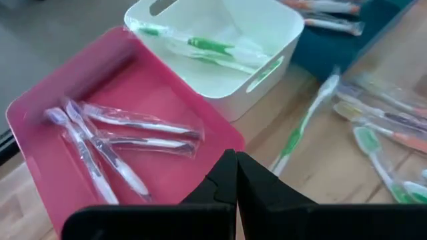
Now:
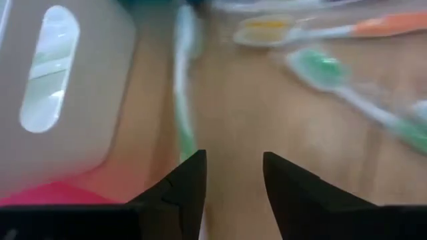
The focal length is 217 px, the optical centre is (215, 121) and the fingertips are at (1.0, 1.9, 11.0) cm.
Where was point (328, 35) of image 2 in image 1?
[379, 129]
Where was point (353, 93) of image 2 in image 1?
[377, 160]
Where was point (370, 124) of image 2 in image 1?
[379, 179]
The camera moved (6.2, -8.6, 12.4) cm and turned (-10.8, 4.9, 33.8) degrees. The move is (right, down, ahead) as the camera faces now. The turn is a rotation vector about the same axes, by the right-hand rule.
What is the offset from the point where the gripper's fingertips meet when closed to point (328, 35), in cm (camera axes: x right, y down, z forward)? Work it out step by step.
Match in image 1: (379, 129)
Lens distortion: small
With the camera's turn undone = (379, 129) rotated by (10.8, -4.9, -33.8) degrees = (325, 3)
Parallax in y = 3 - 35 = -32 px
Pixels from centre = 3 - 121 = -118 px
Depth = (focal length * move down - pixels from centre * move ahead) / parallax = (217 * (-8.6) - (-118) * 12.4) / (-32) = (-1866.2 - (-1463.2)) / (-32) = -403 / (-32) = 12.6 cm
Right of the camera ≈ 6.7 cm
Down from the camera ≈ -5.1 cm
From the fingertips = (right, down, depth) - fingertips = (6.7, -5.1, 12.6) - (1.0, 1.9, 11.0) = (5.7, -7.0, 1.6) cm
Between the fingers? no
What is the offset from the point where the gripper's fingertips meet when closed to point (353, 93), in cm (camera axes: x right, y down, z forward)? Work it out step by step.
Match in image 1: (377, 160)
Lens distortion: small
With the camera's turn undone = (377, 160) rotated by (10.8, -4.9, -33.8) degrees = (337, 32)
Parallax in y = 32 - 93 = -61 px
Pixels from centre = 32 - 121 = -89 px
Depth = (focal length * move down - pixels from centre * move ahead) / parallax = (217 * (-8.6) - (-89) * 12.4) / (-61) = (-1866.2 - (-1103.6)) / (-61) = -762.6 / (-61) = 12.5 cm
Right of the camera = (x - centre x) * depth / focal length = (353 - 215) * 12.5 / 217 = 7.9 cm
Down from the camera = (y - centre y) * depth / focal length = (93 - 121) * 12.5 / 217 = -1.6 cm
From the fingertips = (right, down, depth) - fingertips = (7.9, -1.6, 12.5) - (1.0, 1.9, 11.0) = (6.9, -3.5, 1.5) cm
Between the fingers? no
